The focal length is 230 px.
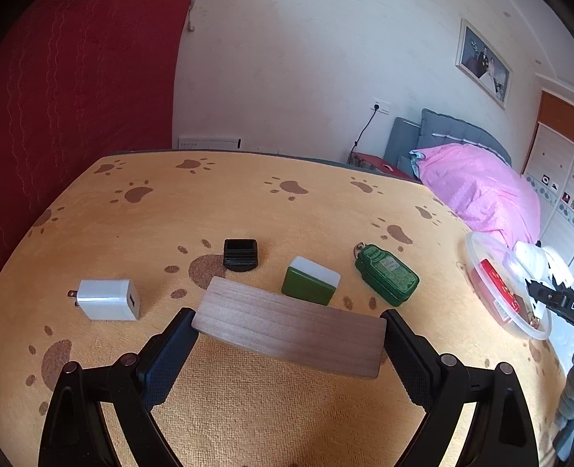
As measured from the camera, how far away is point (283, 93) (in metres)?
1.31

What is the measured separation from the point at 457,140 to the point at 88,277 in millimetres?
2174

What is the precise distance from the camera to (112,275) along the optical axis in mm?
159

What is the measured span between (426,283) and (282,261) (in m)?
0.17

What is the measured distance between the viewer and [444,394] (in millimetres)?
47

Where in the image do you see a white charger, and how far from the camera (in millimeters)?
(107, 300), 115 millimeters

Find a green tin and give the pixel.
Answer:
(388,277)

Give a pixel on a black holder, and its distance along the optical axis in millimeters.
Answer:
(240, 254), 186 millimeters

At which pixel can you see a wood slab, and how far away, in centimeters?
(291, 328), 9.9 centimeters

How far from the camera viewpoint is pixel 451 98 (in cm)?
144.7

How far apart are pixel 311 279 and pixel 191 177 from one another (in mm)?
245

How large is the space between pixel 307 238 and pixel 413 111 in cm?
187.5

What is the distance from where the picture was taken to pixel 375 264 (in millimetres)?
208

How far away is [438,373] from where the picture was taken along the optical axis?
58 mm

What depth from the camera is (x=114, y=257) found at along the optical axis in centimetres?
17.5

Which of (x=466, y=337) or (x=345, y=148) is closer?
(x=466, y=337)

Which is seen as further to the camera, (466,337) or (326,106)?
(326,106)

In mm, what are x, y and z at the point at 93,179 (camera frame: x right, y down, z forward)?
(-317, -93, 279)

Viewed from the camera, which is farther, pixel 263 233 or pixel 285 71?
pixel 285 71

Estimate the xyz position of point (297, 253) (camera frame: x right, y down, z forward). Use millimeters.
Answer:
(10, 20, 229)

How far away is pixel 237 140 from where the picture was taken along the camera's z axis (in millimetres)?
1434
